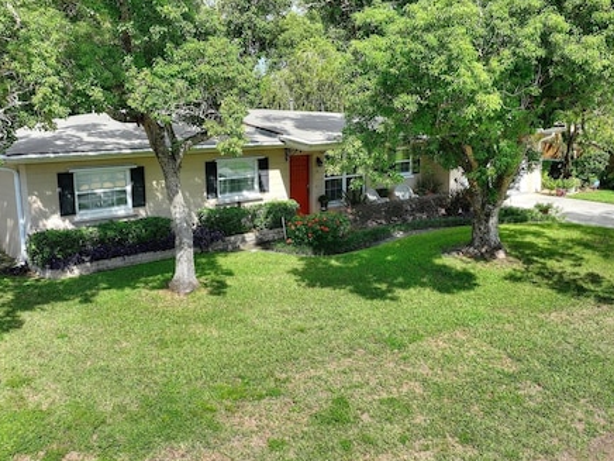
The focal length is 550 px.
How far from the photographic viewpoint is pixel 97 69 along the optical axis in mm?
9022

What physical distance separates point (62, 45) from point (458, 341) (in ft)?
25.9

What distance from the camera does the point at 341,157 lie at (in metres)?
10.9

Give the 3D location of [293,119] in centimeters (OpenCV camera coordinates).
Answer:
(-49, -420, 2078)

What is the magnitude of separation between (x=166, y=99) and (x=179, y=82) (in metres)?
0.36

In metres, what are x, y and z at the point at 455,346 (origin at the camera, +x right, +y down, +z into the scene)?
(2.38, 1.85, 8.77)

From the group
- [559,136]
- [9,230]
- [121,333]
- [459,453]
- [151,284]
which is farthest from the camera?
[559,136]

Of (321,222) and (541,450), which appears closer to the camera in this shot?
(541,450)

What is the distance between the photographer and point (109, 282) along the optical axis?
1255 centimetres

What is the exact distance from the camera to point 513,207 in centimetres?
1955

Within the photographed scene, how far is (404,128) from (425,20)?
77.7 inches

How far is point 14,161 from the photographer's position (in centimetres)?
1264

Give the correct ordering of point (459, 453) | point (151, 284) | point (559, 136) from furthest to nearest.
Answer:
point (559, 136) > point (151, 284) > point (459, 453)

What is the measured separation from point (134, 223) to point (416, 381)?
30.2 ft

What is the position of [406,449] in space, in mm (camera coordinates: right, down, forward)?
(1126, 2468, 6224)

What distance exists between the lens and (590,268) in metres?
12.9

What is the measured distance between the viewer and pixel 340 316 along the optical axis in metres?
10.1

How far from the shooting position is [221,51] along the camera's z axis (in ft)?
31.6

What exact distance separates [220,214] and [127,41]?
6555mm

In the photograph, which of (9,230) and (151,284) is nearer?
(151,284)

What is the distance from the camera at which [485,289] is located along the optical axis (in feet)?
37.7

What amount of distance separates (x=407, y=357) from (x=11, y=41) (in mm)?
7740

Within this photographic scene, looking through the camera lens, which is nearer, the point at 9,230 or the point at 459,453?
the point at 459,453
